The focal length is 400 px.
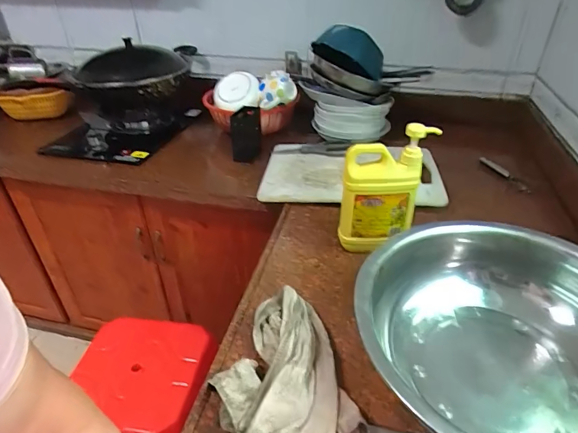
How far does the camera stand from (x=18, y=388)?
281 mm

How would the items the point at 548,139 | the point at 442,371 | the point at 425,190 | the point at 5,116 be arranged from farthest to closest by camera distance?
the point at 5,116 > the point at 548,139 > the point at 425,190 > the point at 442,371

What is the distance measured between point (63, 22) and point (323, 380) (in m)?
1.367

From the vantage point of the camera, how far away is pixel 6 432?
0.898 feet

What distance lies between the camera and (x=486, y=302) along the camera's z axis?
2.049 ft

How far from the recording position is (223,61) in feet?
4.225

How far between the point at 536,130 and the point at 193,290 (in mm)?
1107

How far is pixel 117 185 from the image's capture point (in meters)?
0.964

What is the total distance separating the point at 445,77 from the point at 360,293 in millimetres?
908

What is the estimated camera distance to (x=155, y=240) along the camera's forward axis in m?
1.090

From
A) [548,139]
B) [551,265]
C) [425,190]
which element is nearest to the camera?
[551,265]

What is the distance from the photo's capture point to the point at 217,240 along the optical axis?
40.29 inches

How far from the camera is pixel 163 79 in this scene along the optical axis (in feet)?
3.529

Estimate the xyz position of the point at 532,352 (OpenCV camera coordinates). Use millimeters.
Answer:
(338, 189, 555)

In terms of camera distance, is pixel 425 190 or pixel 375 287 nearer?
pixel 375 287

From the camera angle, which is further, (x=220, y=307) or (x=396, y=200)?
(x=220, y=307)

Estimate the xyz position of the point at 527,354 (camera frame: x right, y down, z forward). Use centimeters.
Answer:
(33.0, 19.2, 55.3)

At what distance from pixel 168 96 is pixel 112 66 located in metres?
0.243

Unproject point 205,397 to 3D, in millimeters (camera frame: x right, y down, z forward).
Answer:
(-106, 227, 502)

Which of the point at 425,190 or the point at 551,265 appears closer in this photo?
the point at 551,265

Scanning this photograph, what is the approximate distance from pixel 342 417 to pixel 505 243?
0.365 metres

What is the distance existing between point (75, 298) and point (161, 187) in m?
0.630

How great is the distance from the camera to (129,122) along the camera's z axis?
1.124 metres
